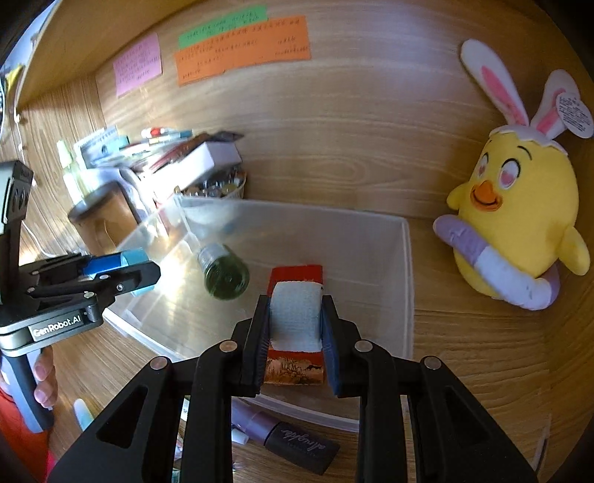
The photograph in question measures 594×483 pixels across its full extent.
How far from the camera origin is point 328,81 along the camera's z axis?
218mm

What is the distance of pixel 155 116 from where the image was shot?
305 mm

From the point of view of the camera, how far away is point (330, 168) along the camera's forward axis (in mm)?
294

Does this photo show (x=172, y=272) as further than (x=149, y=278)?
Yes

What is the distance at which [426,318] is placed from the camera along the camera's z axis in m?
0.18

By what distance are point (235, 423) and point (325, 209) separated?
0.18 metres

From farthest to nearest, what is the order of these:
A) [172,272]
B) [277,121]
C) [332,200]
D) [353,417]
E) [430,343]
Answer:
[332,200] > [277,121] > [172,272] > [430,343] > [353,417]

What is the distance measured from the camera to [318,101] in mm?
239

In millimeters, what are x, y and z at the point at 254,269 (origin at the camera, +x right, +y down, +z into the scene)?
(-42, 25, 251)

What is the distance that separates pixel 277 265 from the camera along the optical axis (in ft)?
0.82

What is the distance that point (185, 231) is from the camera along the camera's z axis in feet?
0.90

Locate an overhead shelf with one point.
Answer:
(111, 33)

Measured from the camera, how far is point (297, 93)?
0.24 m

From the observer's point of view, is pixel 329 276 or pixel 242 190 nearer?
pixel 329 276

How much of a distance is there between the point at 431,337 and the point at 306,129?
27.4cm

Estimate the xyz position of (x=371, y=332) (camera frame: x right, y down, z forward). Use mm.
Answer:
(68, 75, 183)

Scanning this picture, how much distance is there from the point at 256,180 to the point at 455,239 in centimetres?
28.0

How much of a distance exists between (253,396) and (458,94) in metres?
0.32
